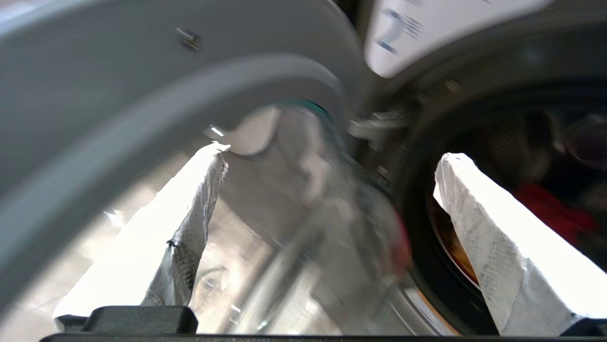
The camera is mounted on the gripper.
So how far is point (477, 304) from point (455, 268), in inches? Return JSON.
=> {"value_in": 2.5}
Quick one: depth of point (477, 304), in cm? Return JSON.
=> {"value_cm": 49.8}
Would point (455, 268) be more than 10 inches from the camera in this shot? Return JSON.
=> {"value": true}
